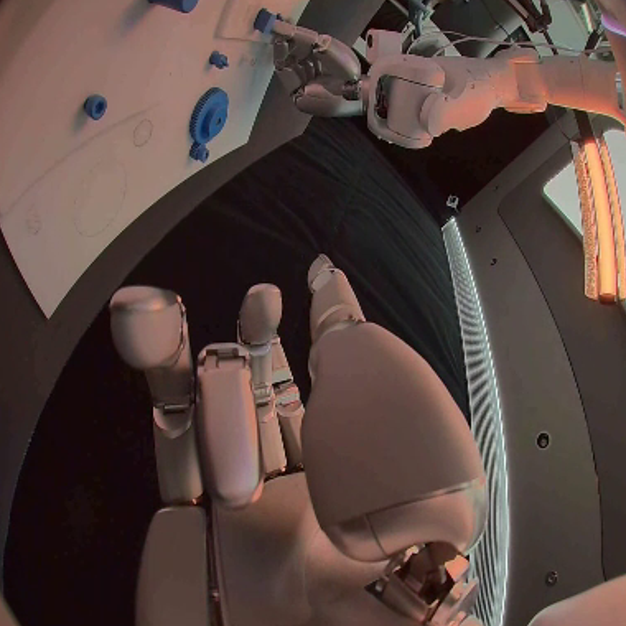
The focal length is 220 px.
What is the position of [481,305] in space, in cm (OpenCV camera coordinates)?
(147.5, -8.6, 160.9)

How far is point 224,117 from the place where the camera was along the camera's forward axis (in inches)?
9.64

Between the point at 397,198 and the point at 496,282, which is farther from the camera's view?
the point at 397,198

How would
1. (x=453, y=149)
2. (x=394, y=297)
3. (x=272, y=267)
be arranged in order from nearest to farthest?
(x=272, y=267) → (x=394, y=297) → (x=453, y=149)

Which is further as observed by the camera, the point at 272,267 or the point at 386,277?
the point at 386,277

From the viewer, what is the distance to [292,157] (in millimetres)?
1345

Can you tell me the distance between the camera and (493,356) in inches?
52.18

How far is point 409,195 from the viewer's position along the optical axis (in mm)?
2309

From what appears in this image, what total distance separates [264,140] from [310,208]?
0.763 m

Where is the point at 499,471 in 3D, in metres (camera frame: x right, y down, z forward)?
(1.140, 0.751, 0.904)

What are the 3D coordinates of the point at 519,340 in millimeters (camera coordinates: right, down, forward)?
(1490, 118, 1172)

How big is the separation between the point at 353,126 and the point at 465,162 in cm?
140.9

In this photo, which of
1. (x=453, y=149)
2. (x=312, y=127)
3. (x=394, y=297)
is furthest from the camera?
(x=453, y=149)

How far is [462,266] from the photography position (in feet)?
6.676

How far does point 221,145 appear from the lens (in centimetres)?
31.9

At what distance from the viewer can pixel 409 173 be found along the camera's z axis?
8.112 ft

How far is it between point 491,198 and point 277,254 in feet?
8.435

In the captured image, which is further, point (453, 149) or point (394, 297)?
point (453, 149)

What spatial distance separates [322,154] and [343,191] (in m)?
0.339

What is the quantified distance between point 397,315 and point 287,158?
1.045 meters

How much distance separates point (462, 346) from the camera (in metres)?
1.625

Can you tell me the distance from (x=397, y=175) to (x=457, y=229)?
90.6cm

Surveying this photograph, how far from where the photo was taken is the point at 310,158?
1.451 m
